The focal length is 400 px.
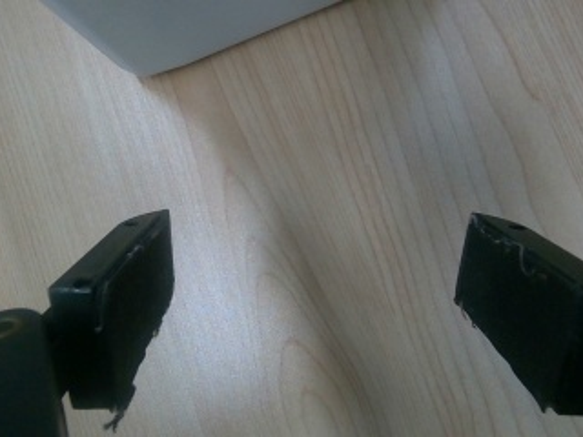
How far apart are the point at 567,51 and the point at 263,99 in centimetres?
12.2

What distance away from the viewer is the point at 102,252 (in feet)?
0.25

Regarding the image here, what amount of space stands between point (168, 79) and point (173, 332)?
10.7cm

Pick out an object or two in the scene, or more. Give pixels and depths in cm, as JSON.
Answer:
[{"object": "box", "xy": [164, 28], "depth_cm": 13.4}]

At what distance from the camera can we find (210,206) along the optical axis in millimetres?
163

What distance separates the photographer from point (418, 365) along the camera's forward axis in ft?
0.51

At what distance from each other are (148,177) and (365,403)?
12.7 centimetres

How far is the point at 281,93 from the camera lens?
0.540 ft

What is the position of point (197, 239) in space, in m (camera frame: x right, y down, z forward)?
(-0.039, 0.009, 0.162)

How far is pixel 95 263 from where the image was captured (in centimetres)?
7.1

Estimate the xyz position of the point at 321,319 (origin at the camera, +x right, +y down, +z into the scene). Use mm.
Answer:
(12, 40, 158)

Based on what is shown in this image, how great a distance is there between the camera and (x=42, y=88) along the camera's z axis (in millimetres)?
170

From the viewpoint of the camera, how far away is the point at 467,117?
0.16m

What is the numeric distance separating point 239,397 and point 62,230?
103 mm

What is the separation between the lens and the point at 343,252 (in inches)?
6.29
